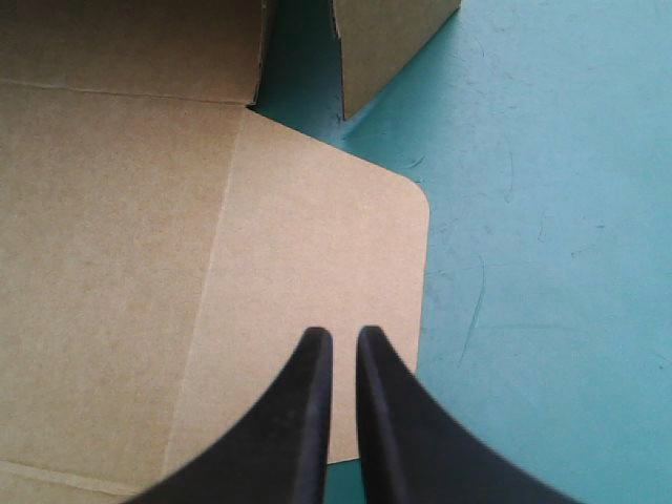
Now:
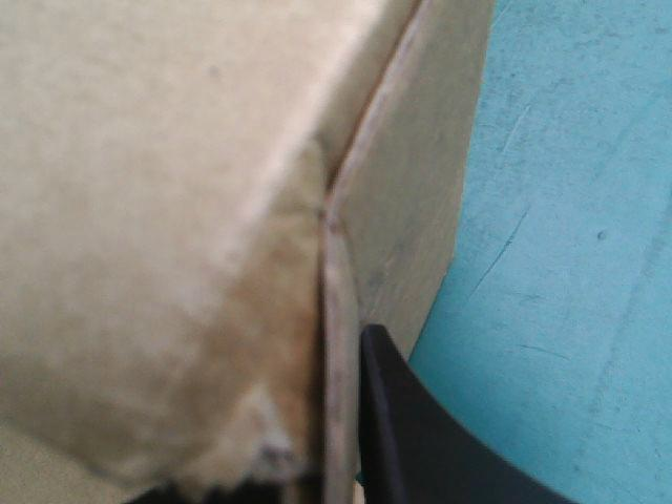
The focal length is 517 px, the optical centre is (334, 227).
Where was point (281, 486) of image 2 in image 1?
on the gripper
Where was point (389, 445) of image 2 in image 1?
on the gripper
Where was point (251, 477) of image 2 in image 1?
on the gripper
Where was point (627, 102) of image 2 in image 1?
out of view
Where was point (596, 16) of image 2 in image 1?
out of view
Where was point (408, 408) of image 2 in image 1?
on the gripper
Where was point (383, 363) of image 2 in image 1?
on the gripper
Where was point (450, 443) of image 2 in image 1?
on the gripper
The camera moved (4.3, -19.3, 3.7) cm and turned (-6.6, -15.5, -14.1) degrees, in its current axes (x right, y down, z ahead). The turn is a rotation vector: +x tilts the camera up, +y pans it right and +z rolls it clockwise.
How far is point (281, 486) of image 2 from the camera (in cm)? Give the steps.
Match in image 1: it moves with the camera, so can't triangulate
Estimated depth ≈ 6.2 cm
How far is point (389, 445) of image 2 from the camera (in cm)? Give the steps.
Match in image 1: it moves with the camera, so can't triangulate
Estimated depth ≈ 7.3 cm
